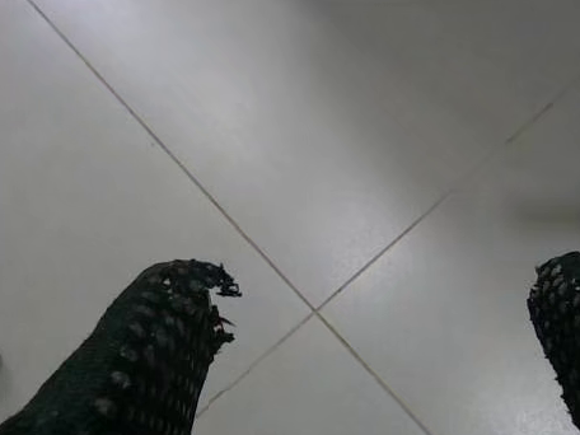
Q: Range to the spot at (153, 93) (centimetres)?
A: ~57.5 cm
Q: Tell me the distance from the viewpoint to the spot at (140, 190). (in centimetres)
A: ~52.0 cm
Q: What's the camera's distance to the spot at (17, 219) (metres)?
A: ~0.524 m
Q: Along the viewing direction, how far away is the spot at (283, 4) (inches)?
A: ~23.6 in
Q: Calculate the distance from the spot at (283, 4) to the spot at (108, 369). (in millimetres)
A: ~591 mm
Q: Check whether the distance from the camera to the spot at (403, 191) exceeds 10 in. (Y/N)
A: Y
